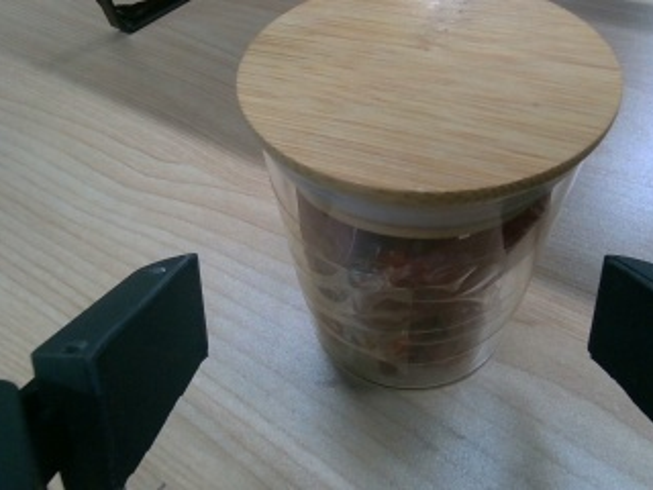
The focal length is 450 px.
measured depth of the point at column 613, row 264:
0.085 m
depth to the point at column 578, row 164:
0.063 m
closest between the point at column 572, row 299 and the point at column 388, row 317:
the point at column 388, row 317
